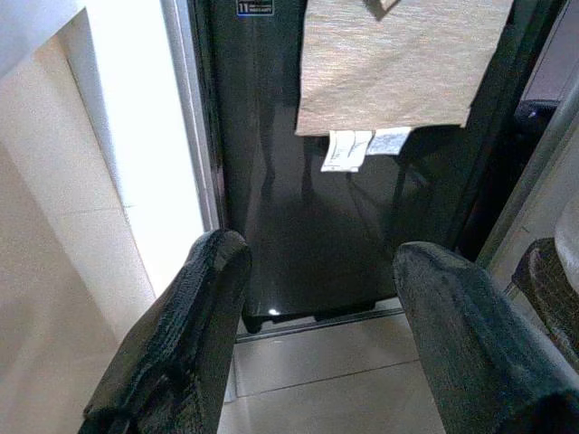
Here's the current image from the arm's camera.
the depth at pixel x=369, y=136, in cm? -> 54.9 centimeters.
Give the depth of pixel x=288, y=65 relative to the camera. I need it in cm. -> That's 47.5 centimeters.
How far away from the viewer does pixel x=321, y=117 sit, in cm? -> 51.3 centimeters, roughly.
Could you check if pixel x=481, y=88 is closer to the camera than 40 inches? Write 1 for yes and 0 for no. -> 1
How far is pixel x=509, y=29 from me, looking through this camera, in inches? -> Maybe 20.2 inches.
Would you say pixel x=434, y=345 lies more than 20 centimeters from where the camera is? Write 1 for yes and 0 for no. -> 0
